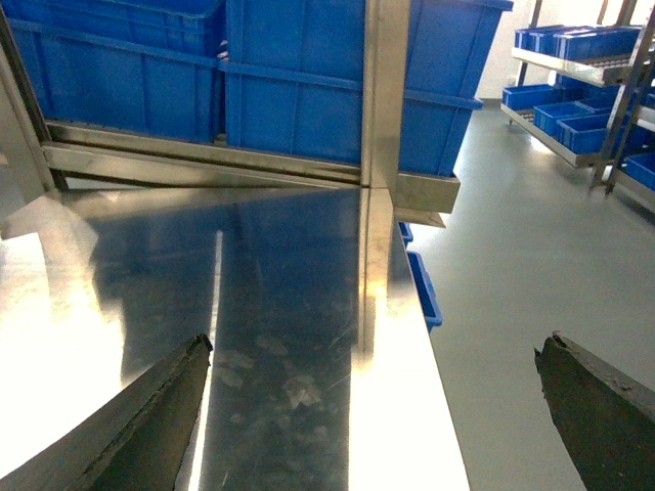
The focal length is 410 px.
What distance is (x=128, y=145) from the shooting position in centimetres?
75.6

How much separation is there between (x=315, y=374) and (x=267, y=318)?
0.094 metres

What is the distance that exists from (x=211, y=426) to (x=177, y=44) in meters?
0.708

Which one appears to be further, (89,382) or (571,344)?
(89,382)

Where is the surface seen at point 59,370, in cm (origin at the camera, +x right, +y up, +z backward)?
(-24.4, -10.3, -36.2)

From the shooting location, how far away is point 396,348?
0.392 meters

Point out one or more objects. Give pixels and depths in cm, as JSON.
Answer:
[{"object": "steel table", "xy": [287, 308], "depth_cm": 44.6}]

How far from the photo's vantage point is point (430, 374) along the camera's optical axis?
14.23 inches

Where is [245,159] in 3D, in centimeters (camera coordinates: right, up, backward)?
(-16.9, 18.0, -76.8)

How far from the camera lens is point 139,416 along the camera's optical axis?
2.94 inches

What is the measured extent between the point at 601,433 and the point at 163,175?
0.780 meters

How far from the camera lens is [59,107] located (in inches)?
32.04

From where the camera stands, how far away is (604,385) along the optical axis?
0.254 feet

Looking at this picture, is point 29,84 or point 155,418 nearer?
point 155,418

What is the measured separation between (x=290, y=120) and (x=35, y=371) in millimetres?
569

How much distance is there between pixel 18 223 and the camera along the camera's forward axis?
0.621 metres

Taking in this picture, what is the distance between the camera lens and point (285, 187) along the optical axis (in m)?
0.749

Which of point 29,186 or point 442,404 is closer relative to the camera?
point 442,404
